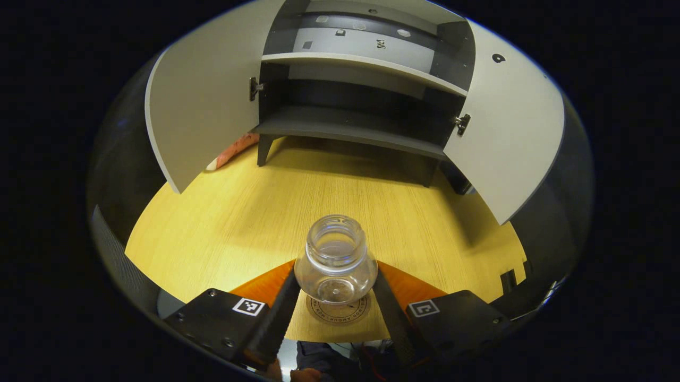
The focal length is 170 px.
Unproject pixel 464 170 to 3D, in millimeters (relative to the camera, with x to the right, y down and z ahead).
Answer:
(236, -51, 257)

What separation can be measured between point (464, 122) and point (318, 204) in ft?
1.180

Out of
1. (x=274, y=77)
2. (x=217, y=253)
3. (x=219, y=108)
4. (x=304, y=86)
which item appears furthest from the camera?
(x=304, y=86)

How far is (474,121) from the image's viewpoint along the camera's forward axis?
21.9cm

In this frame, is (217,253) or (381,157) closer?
(217,253)

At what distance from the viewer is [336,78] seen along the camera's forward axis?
16.39 inches

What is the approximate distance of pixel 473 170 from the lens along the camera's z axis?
23.4 cm

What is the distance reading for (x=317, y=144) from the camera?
1.686ft

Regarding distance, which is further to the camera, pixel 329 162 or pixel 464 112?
pixel 329 162

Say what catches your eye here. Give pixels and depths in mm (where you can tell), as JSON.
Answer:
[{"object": "clear uncapped glass bottle", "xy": [336, 265]}, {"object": "round brown coaster", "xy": [338, 312], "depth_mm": 170}]

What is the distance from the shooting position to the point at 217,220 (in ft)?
0.887

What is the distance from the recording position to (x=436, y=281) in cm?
22.3

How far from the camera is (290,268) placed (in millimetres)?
129

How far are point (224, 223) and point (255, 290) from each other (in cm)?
24.6

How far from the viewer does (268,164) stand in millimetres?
416

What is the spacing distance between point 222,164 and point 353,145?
0.407m

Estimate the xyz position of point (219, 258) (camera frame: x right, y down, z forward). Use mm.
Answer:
(-206, 126, 216)

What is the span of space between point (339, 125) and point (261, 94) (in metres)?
0.189
